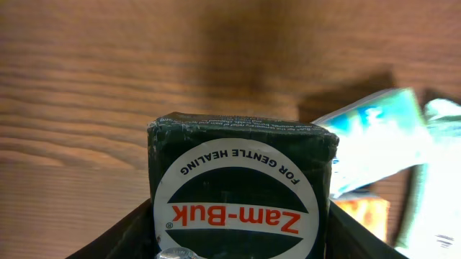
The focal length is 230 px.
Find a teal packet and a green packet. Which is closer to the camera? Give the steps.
Teal packet: at (378, 126), depth ~ 15.3 cm
Green packet: at (240, 167), depth ~ 7.6 cm
Compare the depths: 7.6 < 15.3
Closer to the camera: green packet
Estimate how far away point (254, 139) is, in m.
0.076
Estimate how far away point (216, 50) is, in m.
0.181
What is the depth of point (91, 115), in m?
0.192
